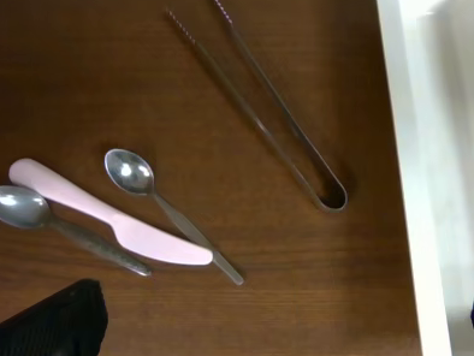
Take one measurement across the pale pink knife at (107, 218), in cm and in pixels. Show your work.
True size ≈ 16.6 cm
Opposite edges: (9, 168), (196, 264)
Size in the image = sqrt((196 - 9)^2 + (264 - 168)^2) = 210 px
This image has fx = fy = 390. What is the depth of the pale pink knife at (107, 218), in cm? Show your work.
Depth = focal length * true size / size in the image = 390 * 16.6 / 210 = 30.8 cm
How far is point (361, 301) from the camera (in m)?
0.286
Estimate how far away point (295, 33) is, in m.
0.344
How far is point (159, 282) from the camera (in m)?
0.286
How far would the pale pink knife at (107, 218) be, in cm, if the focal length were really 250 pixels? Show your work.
Depth = focal length * true size / size in the image = 250 * 16.6 / 210 = 19.8 cm
